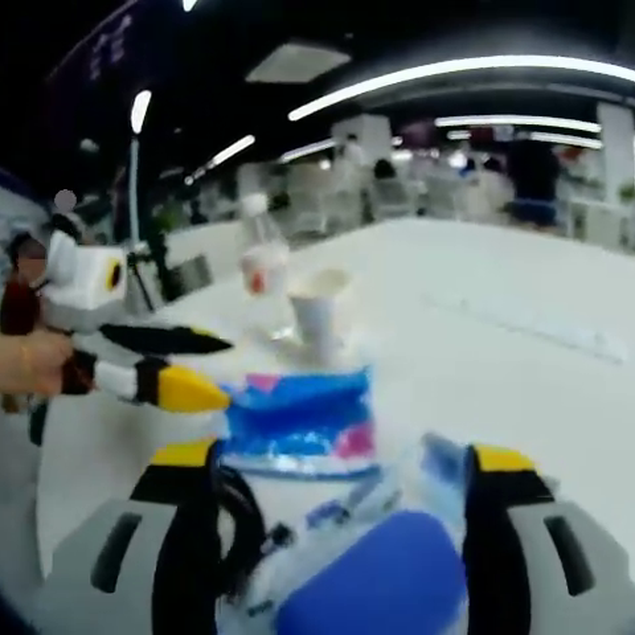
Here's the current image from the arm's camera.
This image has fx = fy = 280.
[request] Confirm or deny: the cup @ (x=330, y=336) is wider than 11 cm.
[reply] nope
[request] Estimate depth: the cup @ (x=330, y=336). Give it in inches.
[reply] 10.7 in
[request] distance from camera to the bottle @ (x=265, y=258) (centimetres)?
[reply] 29.8 cm
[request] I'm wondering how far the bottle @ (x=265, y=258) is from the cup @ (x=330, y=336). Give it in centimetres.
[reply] 11.5 cm
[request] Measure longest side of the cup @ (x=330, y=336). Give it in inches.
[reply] 3.8 in
